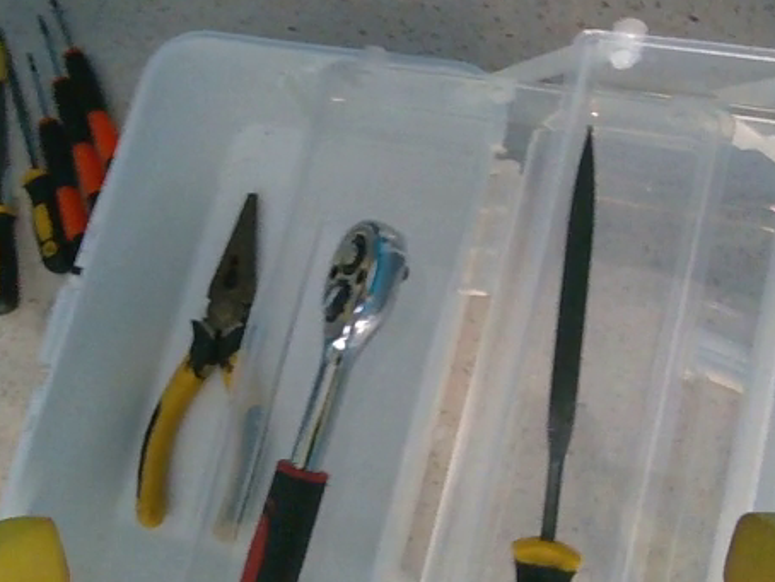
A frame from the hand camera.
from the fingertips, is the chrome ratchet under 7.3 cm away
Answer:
no
